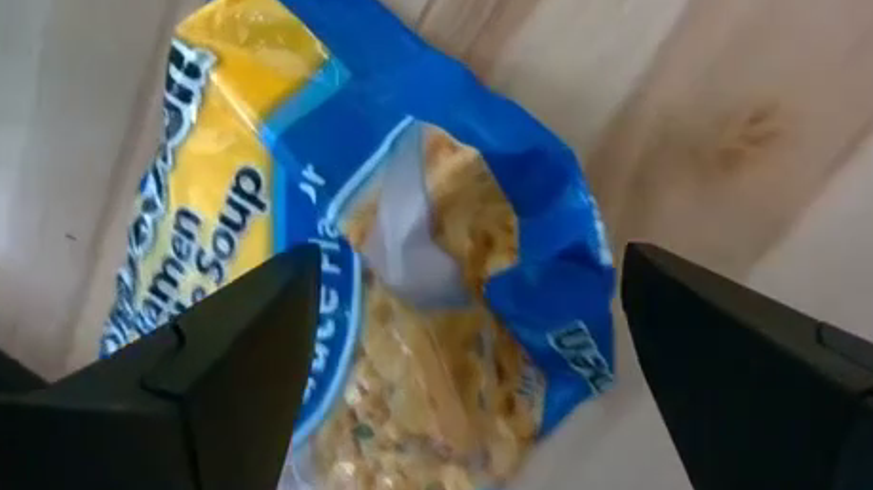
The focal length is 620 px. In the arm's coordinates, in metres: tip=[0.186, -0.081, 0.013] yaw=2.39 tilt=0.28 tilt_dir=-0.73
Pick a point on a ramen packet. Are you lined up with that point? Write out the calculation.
Ramen packet: at (345, 147)
Spot straight below the gripper: (477, 267)
Error right in the picture ≈ -0.026 m
Error up in the picture ≈ 0.020 m
Picture right, in the arm's axes = (cos(yaw), sin(yaw)) = (cos(2.39), sin(2.39)) = (-0.731, 0.683)
Picture up, in the arm's axes = (-sin(yaw), cos(yaw)) = (-0.683, -0.731)
Move = error right × picture right + error up × picture up = -0.026 × (-0.731, 0.683) + 0.020 × (-0.683, -0.731) = (0.005, -0.032) m
Target = tip + move = (0.186, -0.081) + (0.005, -0.032) = (0.191, -0.113) m
Distance to move = √(0.005² + (-0.032)²) = 0.032 m
Lined up (within 0.02 m)? 0.032 ≥ 0.02, so no
